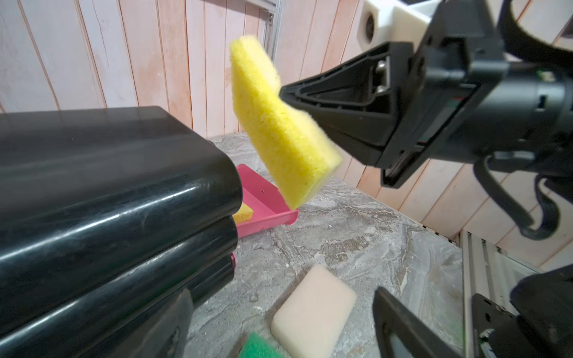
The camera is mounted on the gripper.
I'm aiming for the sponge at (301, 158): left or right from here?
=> That's right.
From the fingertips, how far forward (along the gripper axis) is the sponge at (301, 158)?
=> 59 mm from the fingertips.
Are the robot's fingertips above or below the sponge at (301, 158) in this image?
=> The robot's fingertips appear below the sponge at (301, 158) in the image.
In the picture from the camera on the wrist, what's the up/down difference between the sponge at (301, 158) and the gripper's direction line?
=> Approximately 43 mm up.
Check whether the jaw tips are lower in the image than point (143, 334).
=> No.
